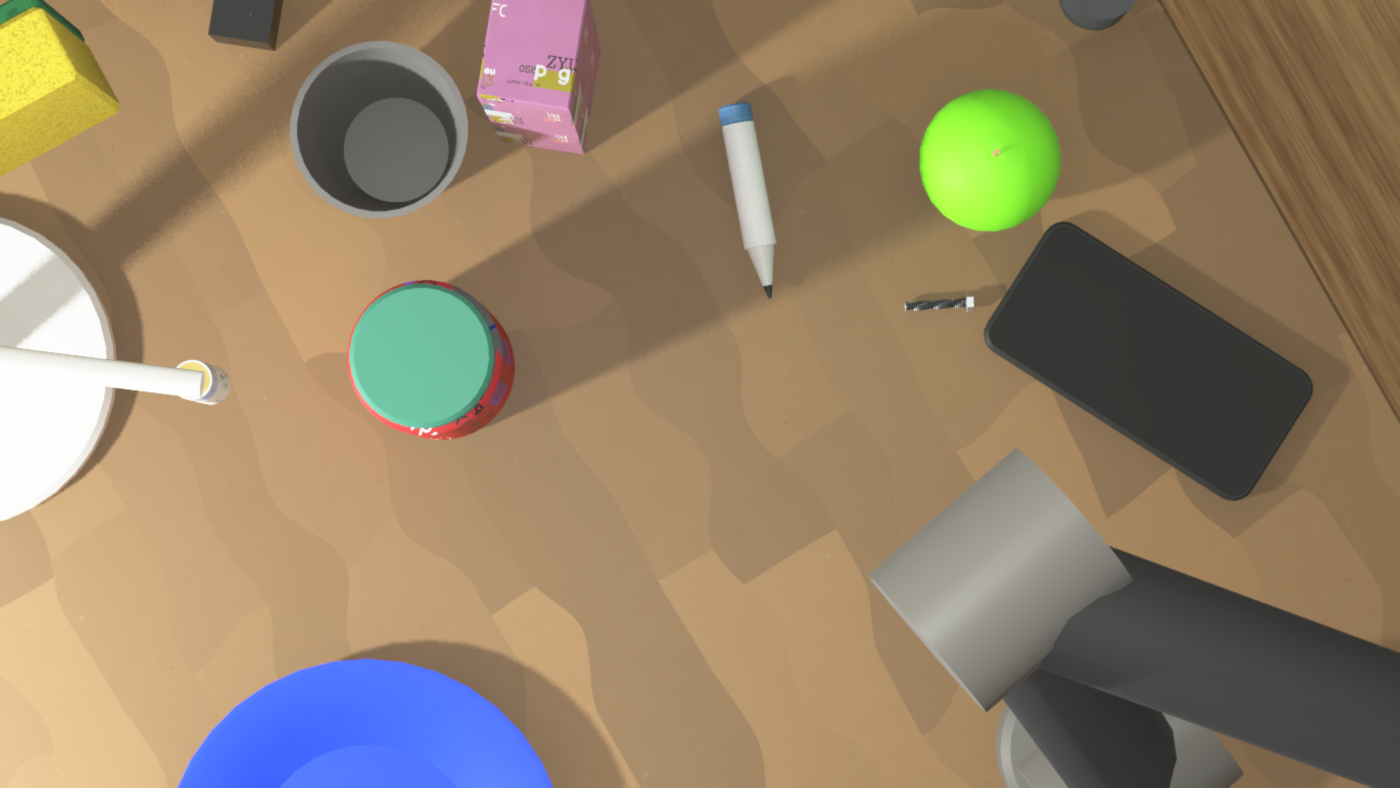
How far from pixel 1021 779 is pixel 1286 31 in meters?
0.845

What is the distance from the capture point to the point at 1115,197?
5.397 ft

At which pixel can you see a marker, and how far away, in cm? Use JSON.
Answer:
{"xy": [749, 189], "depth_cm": 163.1}

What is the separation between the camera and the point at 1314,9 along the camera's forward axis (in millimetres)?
2307

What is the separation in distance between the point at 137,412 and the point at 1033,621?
55.7 cm

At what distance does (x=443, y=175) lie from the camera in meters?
1.611

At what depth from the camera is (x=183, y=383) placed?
1251 mm

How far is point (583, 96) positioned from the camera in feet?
5.117

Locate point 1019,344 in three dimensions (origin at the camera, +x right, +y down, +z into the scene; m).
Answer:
(0.145, -0.022, 1.635)

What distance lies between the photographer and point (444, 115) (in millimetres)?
1618

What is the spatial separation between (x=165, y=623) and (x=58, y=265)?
0.169m

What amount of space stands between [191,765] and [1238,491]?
19.17 inches

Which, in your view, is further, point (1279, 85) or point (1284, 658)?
point (1279, 85)

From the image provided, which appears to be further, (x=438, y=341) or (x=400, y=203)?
(x=400, y=203)

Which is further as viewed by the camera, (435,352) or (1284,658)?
(435,352)

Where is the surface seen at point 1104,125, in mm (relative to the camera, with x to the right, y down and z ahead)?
(184, -122, 1646)

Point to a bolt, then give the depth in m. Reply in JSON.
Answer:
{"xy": [943, 303], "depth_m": 1.638}

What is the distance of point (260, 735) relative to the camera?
5.327 feet

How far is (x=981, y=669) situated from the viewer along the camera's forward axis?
4.040ft
